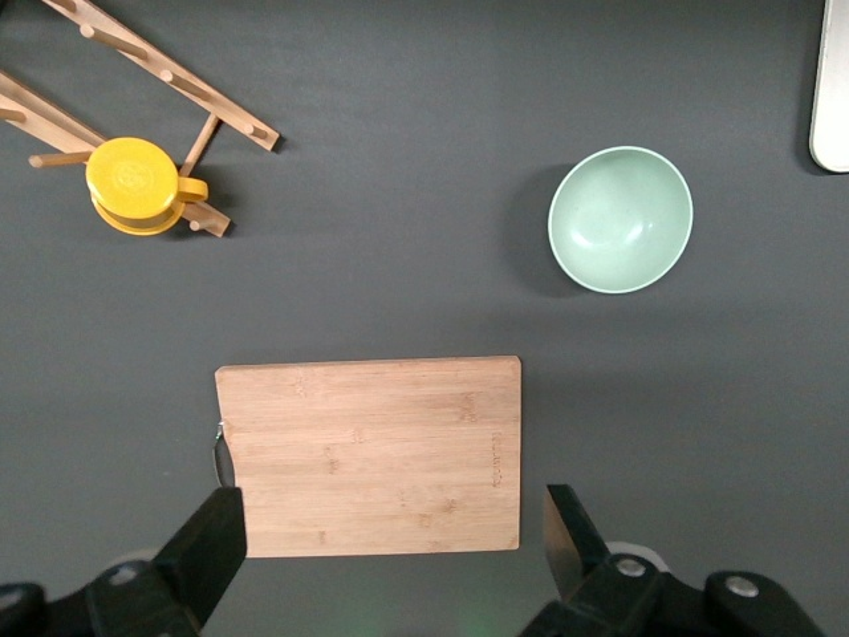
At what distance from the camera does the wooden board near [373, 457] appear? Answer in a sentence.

The camera is 0.581 metres from the wooden board near [373, 457].

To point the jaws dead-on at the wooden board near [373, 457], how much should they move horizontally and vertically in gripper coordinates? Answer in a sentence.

The alignment correction needed for the wooden board near [373, 457] in the gripper frame is 0.053 metres left and 0.124 metres down.

